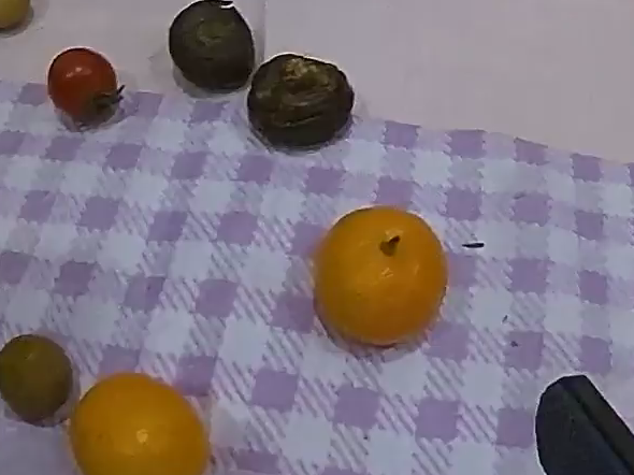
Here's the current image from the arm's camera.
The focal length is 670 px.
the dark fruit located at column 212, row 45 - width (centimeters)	3.3
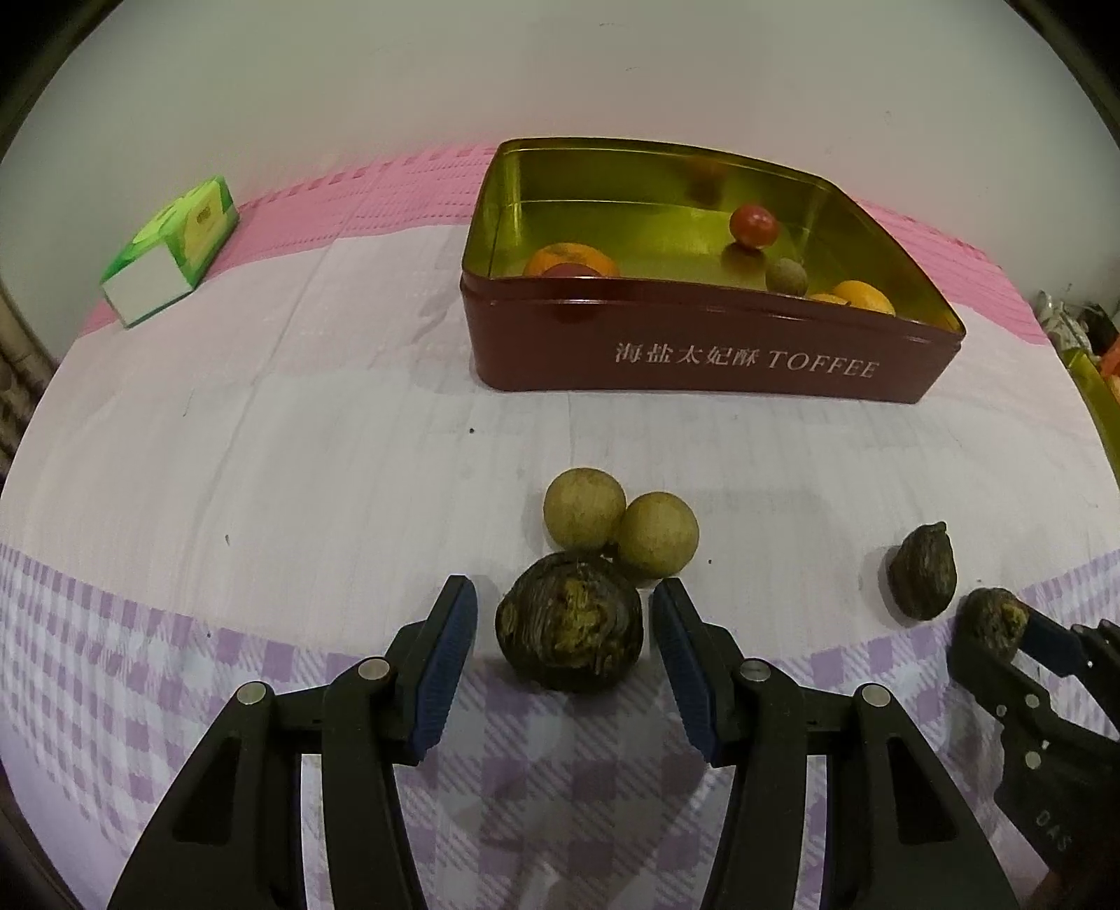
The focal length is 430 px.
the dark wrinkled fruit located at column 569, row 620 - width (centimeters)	3.8
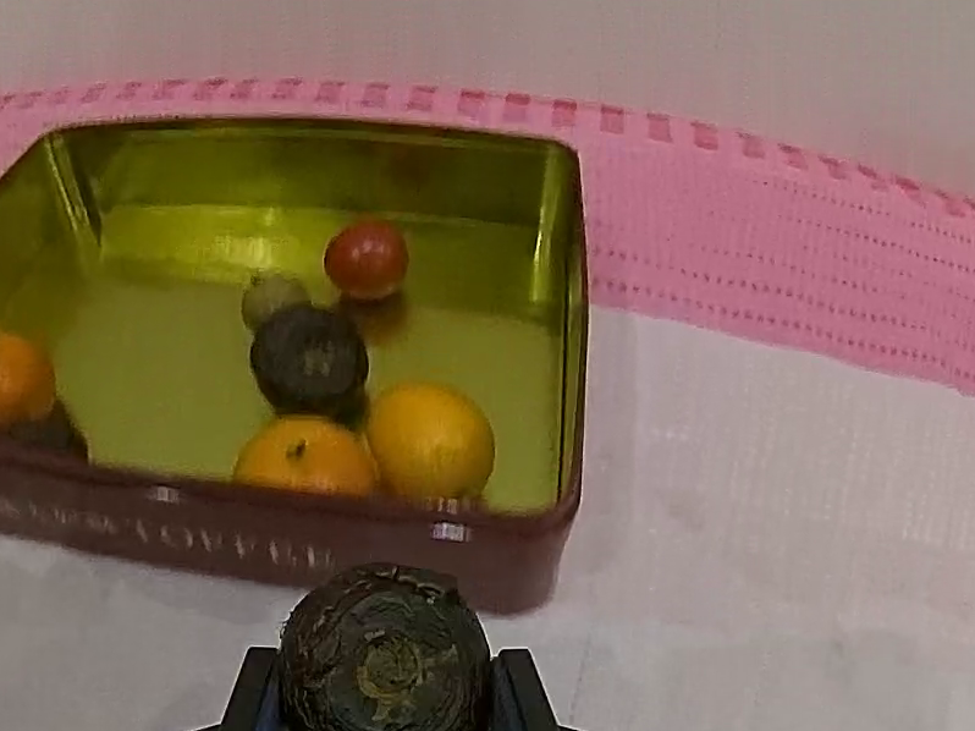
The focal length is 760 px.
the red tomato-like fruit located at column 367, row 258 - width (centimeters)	3.1
